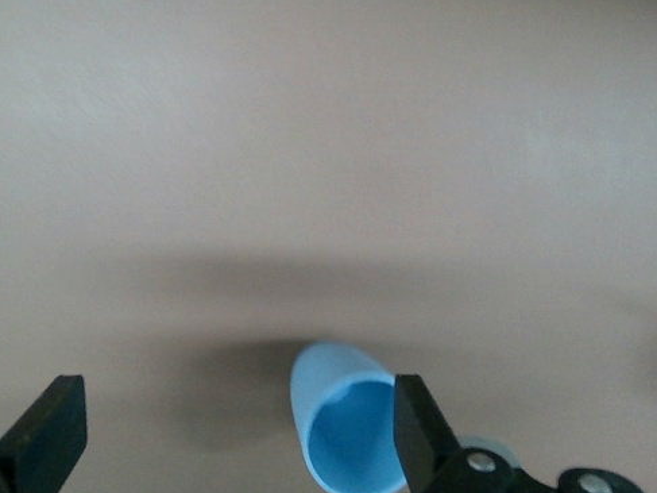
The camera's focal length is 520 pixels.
1. Is the gripper to the left of the blue cup at pixel column 348, row 472 in the image? Write 1 for yes and 0 for no.
1
2. I need the approach-axis distance from the fingertips to the blue cup at pixel column 348, row 472.
14.5 centimeters
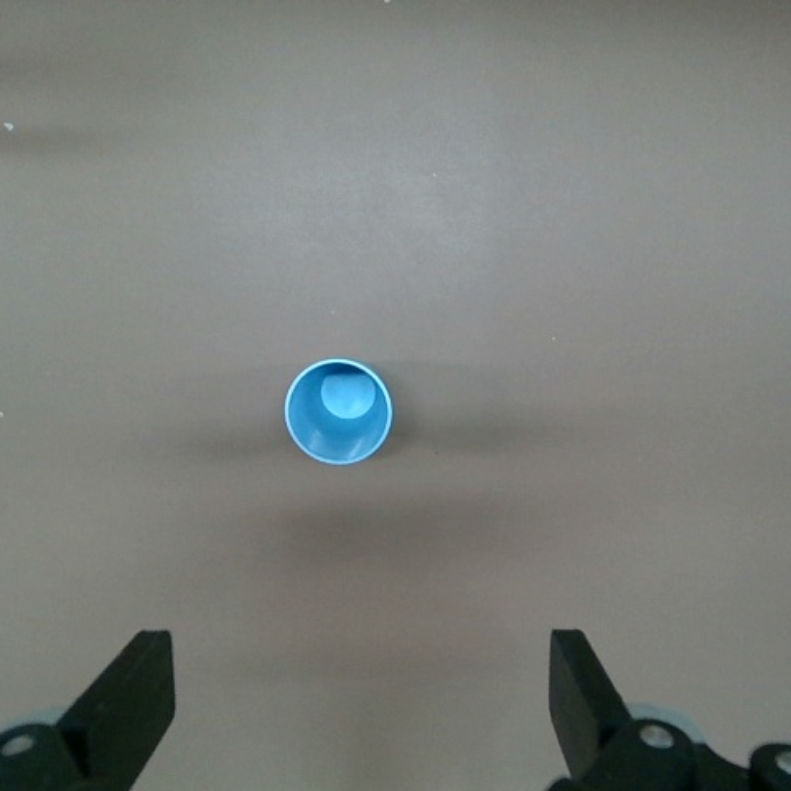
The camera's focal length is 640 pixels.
3. Is the gripper to the left of the blue cup at pixel column 338, row 402 in the image? Write 1 for yes and 0 for no.
0
4. I need the approach-axis distance from the fingertips to the blue cup at pixel column 338, row 402.
41.4 centimeters
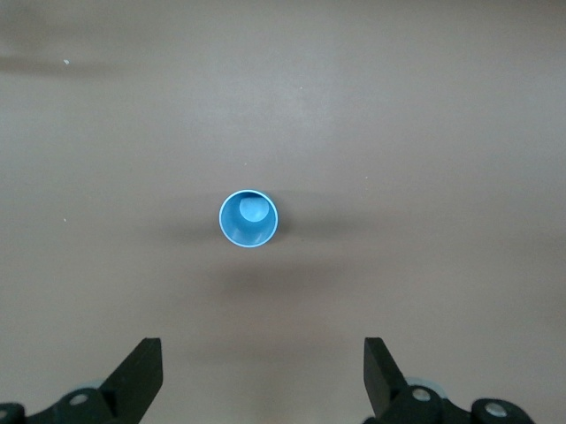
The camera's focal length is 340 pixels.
5. Is the gripper to the left of the blue cup at pixel column 248, row 212 in the image? Write 1 for yes and 0 for no.
0
6. I need the approach-axis distance from the fingertips to the blue cup at pixel column 248, row 212.
40.5 centimeters
